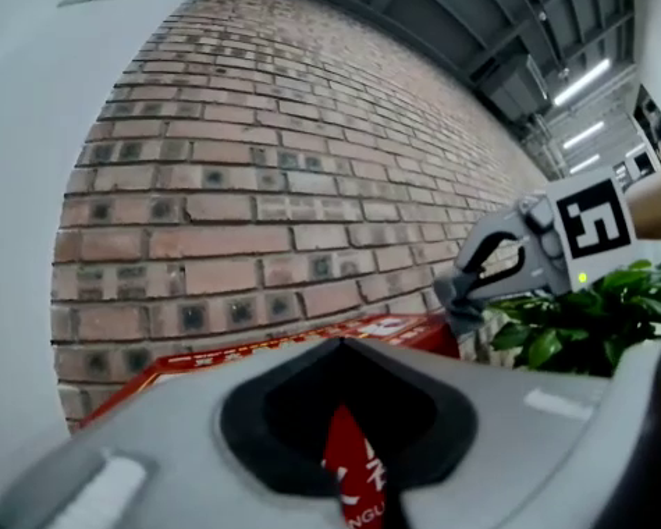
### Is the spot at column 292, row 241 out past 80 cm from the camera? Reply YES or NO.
NO.

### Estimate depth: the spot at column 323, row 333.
31 cm.

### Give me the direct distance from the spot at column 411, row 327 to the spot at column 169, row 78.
70 cm.

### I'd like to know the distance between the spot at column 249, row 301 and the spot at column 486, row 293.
32 cm.

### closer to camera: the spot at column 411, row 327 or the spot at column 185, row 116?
The spot at column 411, row 327.

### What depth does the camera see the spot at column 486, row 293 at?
20 cm.

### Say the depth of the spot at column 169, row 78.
31 cm.

